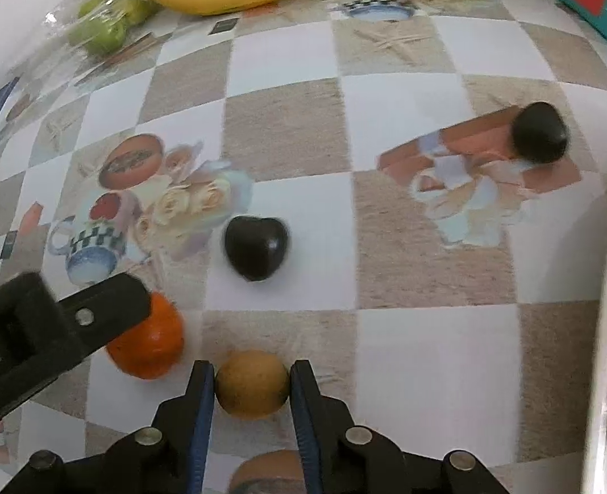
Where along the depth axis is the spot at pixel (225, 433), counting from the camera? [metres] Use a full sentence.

The spot at pixel (225, 433) is at a depth of 0.124 m.

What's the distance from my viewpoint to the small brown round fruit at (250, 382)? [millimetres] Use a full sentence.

The small brown round fruit at (250, 382) sits 104 mm from the camera.

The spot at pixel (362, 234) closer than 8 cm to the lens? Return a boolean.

False

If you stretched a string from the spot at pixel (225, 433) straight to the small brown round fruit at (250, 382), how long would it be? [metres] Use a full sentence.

The straight-line distance between the spot at pixel (225, 433) and the small brown round fruit at (250, 382) is 0.040 m.

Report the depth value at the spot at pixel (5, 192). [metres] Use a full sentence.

In camera coordinates, the spot at pixel (5, 192) has a depth of 0.232 m.

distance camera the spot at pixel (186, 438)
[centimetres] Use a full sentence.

In this image, the depth of the spot at pixel (186, 438) is roughly 6.9 cm.

